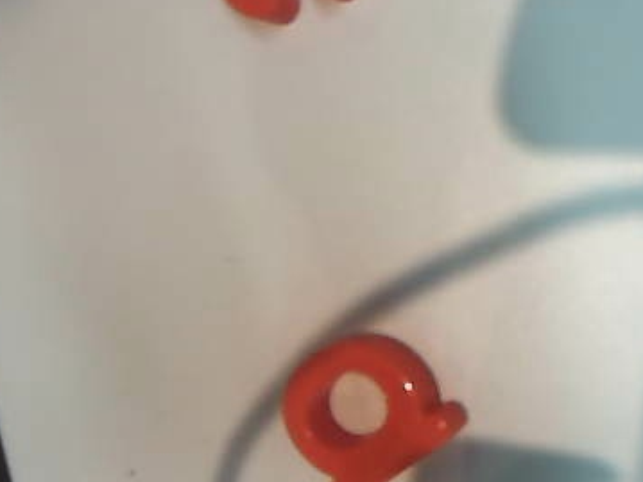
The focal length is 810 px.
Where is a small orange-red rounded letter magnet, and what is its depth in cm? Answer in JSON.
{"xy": [421, 425], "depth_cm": 11.2}
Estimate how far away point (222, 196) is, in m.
0.122
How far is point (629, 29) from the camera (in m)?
0.096
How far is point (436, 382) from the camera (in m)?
0.113
